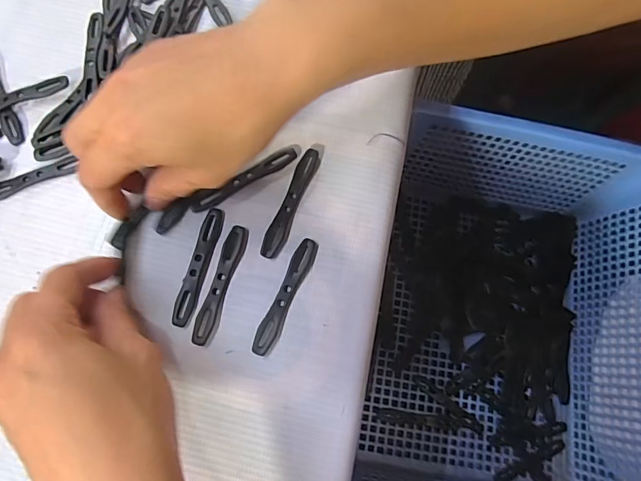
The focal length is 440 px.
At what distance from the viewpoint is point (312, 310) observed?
0.247 meters

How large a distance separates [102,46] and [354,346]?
0.781ft

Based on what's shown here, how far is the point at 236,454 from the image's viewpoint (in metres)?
0.233

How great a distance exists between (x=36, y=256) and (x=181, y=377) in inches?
4.38

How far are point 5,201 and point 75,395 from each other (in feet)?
0.520

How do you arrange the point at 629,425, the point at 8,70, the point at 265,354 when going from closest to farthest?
the point at 265,354, the point at 8,70, the point at 629,425

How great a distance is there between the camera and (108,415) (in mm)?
161

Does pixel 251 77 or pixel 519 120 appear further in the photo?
pixel 519 120

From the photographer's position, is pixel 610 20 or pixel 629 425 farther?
pixel 629 425

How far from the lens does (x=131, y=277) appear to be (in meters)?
0.248

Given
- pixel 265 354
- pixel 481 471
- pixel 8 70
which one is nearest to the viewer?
pixel 265 354

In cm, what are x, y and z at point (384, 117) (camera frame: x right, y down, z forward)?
(3.8, -7.4, 26.9)

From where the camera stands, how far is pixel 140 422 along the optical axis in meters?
0.165

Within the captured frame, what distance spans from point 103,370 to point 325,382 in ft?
0.375

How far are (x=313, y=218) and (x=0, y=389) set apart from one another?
0.543 ft

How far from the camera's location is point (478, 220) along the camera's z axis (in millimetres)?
435

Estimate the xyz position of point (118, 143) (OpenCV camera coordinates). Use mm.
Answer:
(-88, -42, 188)

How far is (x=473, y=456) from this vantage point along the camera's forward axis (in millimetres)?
378

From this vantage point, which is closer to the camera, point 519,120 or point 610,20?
point 610,20

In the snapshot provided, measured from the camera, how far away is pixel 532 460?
383 millimetres

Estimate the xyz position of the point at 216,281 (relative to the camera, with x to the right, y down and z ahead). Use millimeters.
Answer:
(-59, 23, 247)

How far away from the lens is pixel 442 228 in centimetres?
42.5

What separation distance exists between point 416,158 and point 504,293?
14.9 cm
